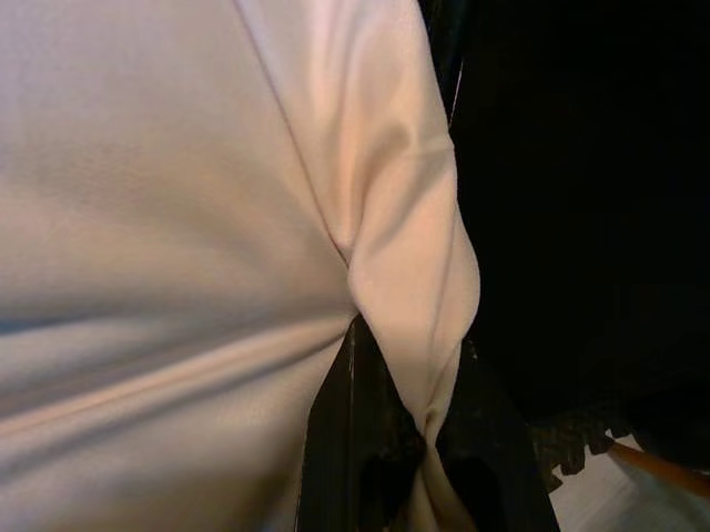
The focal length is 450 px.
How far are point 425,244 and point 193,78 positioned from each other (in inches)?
2.14

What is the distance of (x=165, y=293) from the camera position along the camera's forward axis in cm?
7.7

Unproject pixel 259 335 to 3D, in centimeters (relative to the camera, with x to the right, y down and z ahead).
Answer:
(-1.9, 1.4, 8.6)

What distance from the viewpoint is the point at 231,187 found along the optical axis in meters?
0.088

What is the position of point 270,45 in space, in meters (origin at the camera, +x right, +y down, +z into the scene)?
(-0.018, -0.046, 0.094)

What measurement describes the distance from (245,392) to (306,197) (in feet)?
0.135

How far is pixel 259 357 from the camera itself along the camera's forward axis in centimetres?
8.4

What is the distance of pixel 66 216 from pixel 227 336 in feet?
0.110

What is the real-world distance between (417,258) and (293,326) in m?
0.028

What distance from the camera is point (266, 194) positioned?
0.300 feet

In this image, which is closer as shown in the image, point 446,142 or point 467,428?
point 467,428

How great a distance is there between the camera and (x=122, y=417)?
75mm

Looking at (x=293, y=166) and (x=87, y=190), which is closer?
(x=87, y=190)

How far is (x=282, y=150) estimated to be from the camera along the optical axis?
3.72 inches

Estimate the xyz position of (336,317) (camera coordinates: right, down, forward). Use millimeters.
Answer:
(-4, 11, 91)

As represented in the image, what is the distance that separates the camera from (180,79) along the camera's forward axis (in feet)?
0.272

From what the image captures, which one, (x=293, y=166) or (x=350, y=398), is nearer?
(x=350, y=398)

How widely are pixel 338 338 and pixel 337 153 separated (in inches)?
1.55

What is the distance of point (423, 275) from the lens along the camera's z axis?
0.266 ft

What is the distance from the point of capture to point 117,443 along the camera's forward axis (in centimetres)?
7.4
